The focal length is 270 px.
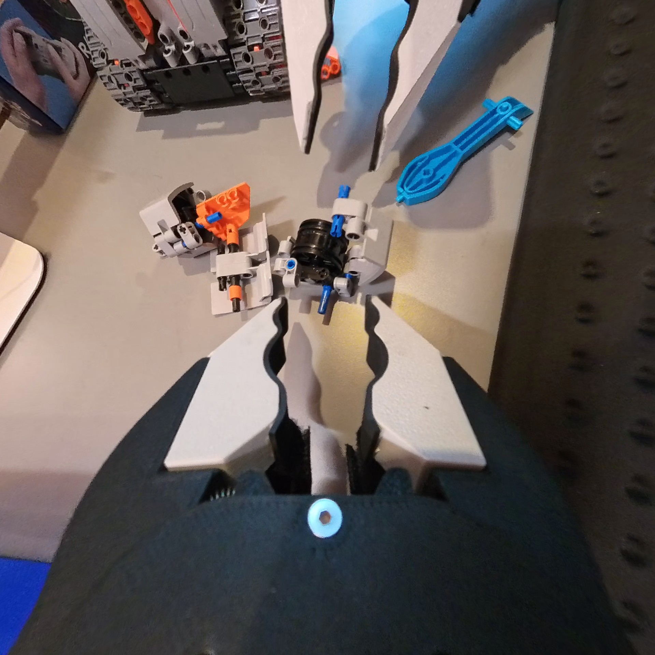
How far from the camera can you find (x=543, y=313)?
12.8 cm

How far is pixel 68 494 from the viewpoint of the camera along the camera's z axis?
0.579 ft

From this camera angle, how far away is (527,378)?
12.4 centimetres

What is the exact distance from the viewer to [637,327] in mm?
117

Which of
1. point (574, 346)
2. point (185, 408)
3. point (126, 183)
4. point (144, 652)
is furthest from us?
point (126, 183)

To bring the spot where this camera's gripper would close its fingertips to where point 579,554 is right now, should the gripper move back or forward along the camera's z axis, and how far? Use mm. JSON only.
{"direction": "back", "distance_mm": 104}

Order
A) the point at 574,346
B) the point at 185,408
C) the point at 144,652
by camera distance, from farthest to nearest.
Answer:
the point at 574,346
the point at 185,408
the point at 144,652

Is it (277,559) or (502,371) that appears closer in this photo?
(277,559)

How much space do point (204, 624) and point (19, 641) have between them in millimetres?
28

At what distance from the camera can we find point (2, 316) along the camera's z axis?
220mm

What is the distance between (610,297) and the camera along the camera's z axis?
0.122 m

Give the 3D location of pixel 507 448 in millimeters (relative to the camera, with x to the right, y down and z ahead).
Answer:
(42, 28, 65)

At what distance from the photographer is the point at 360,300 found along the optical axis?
6.58 inches

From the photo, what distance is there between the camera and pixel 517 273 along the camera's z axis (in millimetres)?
143

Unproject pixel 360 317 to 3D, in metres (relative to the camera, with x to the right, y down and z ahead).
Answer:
(0.020, -0.006, 0.165)

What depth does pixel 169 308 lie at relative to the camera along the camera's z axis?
0.195 meters

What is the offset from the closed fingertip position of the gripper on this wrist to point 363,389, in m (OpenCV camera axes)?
(0.020, 0.050, 0.003)

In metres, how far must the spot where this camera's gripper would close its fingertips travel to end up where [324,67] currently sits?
0.185

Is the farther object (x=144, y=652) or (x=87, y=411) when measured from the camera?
(x=87, y=411)

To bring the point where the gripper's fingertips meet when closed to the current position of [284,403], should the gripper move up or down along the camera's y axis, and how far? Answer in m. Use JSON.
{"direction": "down", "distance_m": 0.037}

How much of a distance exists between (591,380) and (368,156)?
0.587 ft

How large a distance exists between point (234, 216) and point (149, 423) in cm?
15.3

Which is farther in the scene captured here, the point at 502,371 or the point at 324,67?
the point at 324,67

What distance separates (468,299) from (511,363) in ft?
0.135

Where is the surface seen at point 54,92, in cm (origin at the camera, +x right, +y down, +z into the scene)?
(-25.1, -21.6, 25.2)

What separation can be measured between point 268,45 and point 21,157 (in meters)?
0.282

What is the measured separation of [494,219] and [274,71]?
7.07 inches
